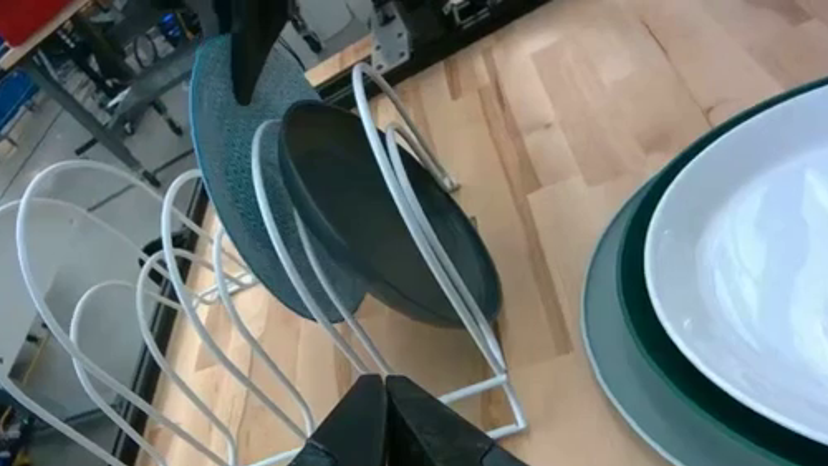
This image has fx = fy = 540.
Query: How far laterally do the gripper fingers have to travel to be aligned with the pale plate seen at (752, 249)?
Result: Right by 9.2 in.
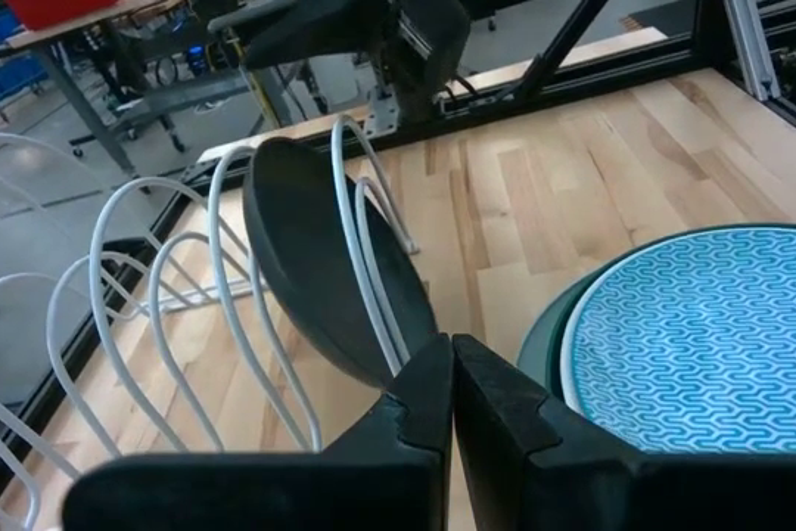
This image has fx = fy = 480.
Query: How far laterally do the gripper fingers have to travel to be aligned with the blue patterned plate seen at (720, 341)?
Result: Right by 6.9 in.
